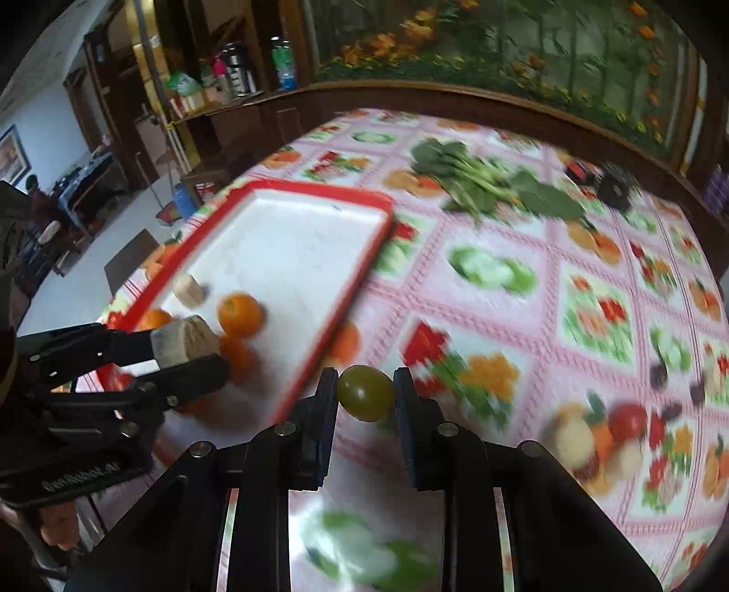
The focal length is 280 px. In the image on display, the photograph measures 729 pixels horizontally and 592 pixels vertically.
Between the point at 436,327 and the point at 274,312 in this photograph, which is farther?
the point at 274,312

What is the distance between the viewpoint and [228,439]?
16.5 cm

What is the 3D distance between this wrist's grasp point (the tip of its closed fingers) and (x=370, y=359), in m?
0.07

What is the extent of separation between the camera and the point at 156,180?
2468mm

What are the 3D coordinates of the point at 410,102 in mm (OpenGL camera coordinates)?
(205, 850, -948)

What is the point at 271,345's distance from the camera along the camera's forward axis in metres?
0.21

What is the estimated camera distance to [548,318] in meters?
0.20

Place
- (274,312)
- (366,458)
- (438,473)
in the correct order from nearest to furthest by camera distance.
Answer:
(438,473) → (366,458) → (274,312)

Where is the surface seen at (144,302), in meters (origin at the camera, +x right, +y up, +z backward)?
(-0.226, 0.001, -0.226)

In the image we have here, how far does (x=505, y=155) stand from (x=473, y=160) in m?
0.12

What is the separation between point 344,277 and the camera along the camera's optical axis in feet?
0.80

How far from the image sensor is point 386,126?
0.46 meters

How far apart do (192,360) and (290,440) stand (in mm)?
72

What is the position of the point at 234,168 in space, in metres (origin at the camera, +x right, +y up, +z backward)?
(-0.629, 0.668, -1.169)

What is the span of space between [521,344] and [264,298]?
8.53 inches

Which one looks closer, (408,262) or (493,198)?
(408,262)

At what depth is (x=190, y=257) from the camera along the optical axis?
27.1cm

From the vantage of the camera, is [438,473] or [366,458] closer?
[438,473]

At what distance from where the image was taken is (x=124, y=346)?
4.49 inches

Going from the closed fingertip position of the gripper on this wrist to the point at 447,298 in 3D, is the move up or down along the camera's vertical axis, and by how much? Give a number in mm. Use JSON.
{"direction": "up", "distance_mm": 41}

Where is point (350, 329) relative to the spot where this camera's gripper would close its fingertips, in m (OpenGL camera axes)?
(-0.010, 0.017, -0.085)

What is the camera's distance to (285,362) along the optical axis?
19.9 cm

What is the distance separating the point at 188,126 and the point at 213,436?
2100mm

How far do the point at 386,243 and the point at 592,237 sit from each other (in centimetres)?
25.9

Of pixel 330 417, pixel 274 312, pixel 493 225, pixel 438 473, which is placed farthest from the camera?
pixel 493 225

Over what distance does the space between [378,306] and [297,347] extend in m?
0.07

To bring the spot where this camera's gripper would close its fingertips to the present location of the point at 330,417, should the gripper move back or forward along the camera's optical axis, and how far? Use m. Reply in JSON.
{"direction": "back", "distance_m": 0.039}
